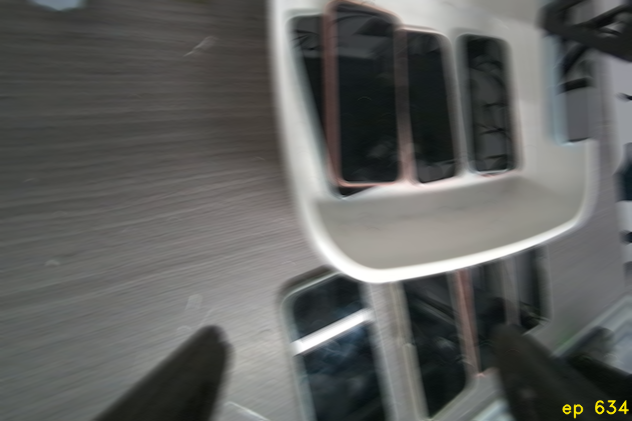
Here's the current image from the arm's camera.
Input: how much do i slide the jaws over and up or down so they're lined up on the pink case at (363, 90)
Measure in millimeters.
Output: 8 mm right; 42 mm up.
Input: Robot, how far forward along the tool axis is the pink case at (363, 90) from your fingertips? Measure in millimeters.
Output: 194 mm.
